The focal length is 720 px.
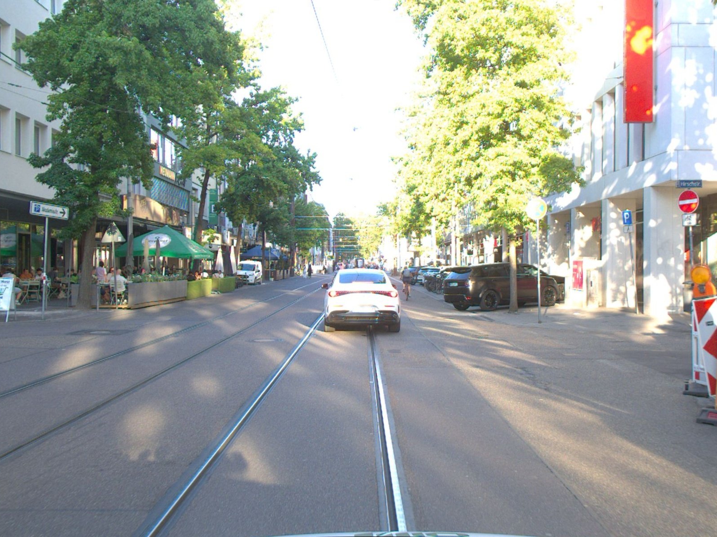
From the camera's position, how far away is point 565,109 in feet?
103

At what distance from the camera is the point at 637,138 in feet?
76.9

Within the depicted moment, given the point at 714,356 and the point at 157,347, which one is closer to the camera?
the point at 714,356

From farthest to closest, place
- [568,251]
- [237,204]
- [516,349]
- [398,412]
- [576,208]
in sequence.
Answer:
1. [237,204]
2. [568,251]
3. [576,208]
4. [516,349]
5. [398,412]

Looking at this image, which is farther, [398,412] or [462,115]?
[462,115]

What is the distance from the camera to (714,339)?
7.91m

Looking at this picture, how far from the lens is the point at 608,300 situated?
26071 mm

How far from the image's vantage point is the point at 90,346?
564 inches

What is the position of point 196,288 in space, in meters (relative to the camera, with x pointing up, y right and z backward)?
(-0.94, -8.08, -36.15)

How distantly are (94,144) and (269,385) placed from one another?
16.9 metres

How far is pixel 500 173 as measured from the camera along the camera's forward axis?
25.4m

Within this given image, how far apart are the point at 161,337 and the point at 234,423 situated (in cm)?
956

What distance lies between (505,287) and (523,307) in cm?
134

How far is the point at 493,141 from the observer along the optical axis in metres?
25.8

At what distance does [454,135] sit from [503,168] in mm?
2462

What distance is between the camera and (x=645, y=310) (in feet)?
77.4

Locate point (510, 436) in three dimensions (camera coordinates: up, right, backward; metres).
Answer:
(-1.47, 1.40, -6.63)

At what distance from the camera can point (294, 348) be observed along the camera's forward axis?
14.0 m

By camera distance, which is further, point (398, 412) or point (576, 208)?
point (576, 208)

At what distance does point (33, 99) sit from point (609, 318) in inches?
950

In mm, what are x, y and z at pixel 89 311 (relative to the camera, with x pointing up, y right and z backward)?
(-1392, -9184, -24894)

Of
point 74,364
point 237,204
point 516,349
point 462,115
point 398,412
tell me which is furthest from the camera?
point 237,204

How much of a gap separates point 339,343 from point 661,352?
6227 mm
